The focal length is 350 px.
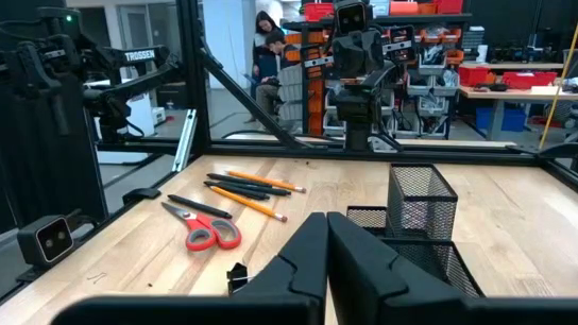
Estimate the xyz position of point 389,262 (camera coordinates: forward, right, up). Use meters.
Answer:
(0.069, 0.020, -0.020)

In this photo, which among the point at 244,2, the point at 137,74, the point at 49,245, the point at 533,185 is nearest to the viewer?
the point at 49,245

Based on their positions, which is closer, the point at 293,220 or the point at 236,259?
the point at 236,259

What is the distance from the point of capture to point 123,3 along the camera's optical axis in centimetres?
404.6

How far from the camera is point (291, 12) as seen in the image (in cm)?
422.6

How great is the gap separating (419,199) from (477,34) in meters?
3.851

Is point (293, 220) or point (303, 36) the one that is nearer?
point (293, 220)

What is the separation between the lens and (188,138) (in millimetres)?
739

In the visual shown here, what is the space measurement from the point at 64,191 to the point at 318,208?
207.4cm

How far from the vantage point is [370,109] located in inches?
27.91

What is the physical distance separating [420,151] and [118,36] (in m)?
4.341

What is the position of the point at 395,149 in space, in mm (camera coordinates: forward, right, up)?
(747, 233, 29)

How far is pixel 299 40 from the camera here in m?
2.529

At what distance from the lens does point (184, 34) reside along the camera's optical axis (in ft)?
2.343

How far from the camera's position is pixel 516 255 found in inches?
16.09

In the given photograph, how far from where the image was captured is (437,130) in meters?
2.155

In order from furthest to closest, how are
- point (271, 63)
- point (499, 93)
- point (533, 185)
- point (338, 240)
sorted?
point (271, 63) > point (499, 93) > point (533, 185) > point (338, 240)

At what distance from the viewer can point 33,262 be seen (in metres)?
0.392

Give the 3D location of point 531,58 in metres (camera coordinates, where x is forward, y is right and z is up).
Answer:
(3.430, 2.454, 1.046)

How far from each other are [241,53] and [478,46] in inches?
105.38

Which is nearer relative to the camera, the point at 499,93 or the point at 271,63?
the point at 499,93

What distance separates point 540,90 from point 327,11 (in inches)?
55.06

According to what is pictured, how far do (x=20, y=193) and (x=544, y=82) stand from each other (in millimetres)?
3256
